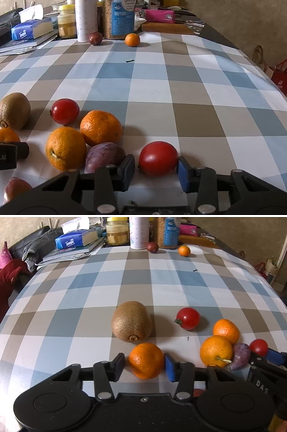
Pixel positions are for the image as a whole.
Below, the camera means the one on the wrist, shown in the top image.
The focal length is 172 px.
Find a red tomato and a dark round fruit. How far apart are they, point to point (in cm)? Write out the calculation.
Red tomato: pixel (158, 158), depth ≈ 12.6 cm
Dark round fruit: pixel (96, 38), depth ≈ 38.5 cm
Offset in the image plane ≈ 28.2 cm
Depth offset = 38.5 − 12.6 = 25.9 cm
Straight-line distance = √(offset in the image plane² + depth offset²) = √(28.2² + 25.9²) = 38.3 cm
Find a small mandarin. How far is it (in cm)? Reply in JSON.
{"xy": [132, 39], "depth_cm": 38.6}
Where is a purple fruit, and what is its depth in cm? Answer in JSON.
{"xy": [104, 156], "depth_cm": 13.6}
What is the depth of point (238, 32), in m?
1.423
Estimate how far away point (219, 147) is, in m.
0.191
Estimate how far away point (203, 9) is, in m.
1.296
